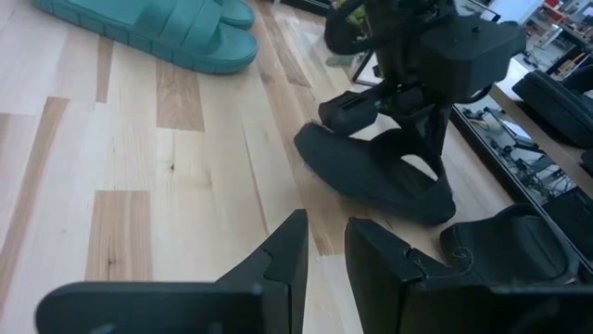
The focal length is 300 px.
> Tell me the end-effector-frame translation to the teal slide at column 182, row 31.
Left by 14.1 centimeters, up by 8.2 centimeters and forward by 27.2 centimeters
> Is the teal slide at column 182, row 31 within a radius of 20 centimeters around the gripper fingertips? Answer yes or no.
No
